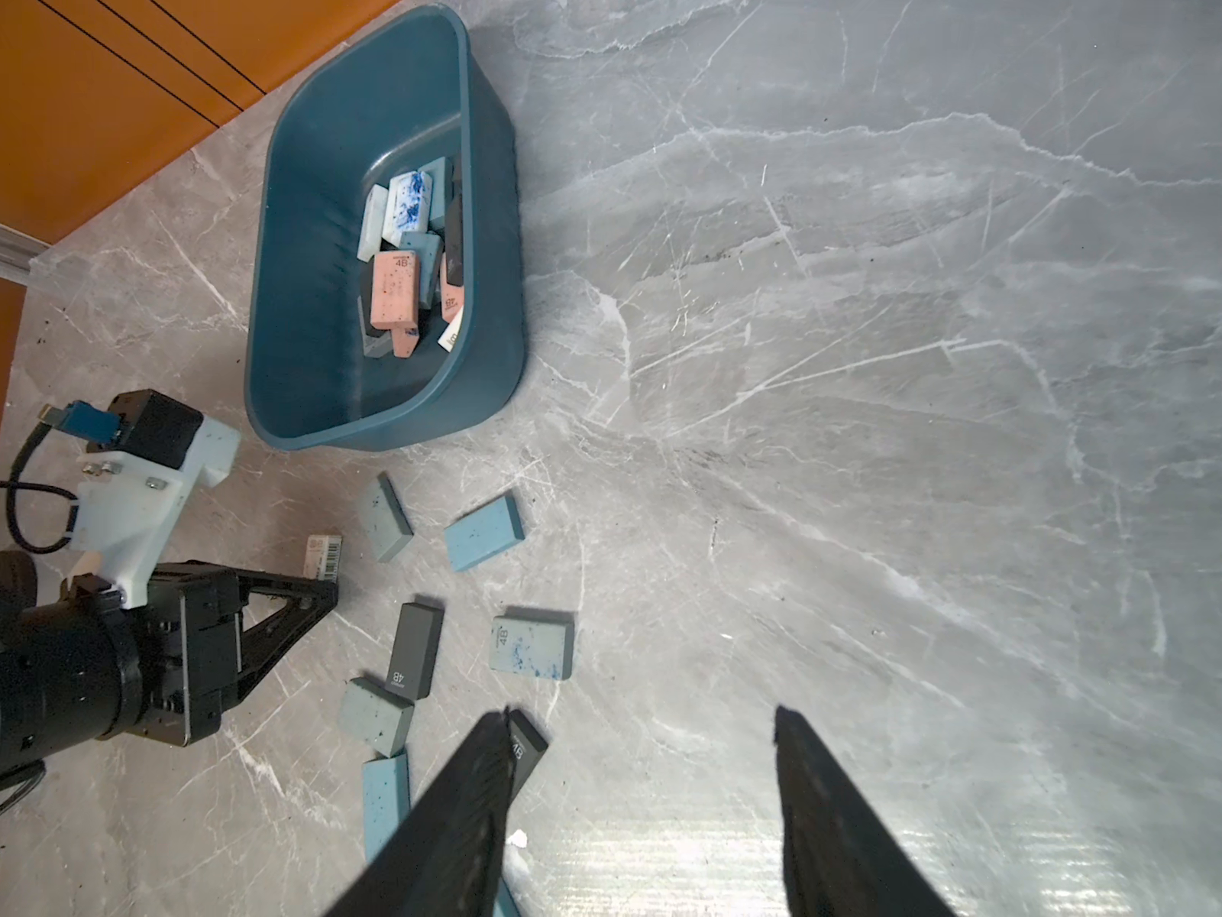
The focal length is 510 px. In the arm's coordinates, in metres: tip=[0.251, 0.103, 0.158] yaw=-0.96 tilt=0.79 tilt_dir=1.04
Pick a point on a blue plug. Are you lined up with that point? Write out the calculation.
Blue plug: at (86, 418)
Going straight down, the gripper lands at: (772, 649)
Gap right in the image ≈ -0.280 m
Gap up in the image ≈ 0.092 m
Image right, in the arm's axes = (cos(yaw), sin(yaw)) = (cos(-0.96), sin(-0.96)) = (0.574, -0.819)
Image up, in the arm's axes = (-sin(yaw), cos(yaw)) = (0.819, 0.574)
Move = gap right * image right + gap up * image up = -0.280 * (0.574, -0.819) + 0.092 * (0.819, 0.574) = (-0.085, 0.282) m
Goal = tip + move = (0.251, 0.103) + (-0.085, 0.282) = (0.166, 0.385) m
Length of the move = sqrt((-0.085)^2 + 0.282^2) = 0.295 m
Lined up (within 0.02 m)? 0.295 >= 0.02, so no
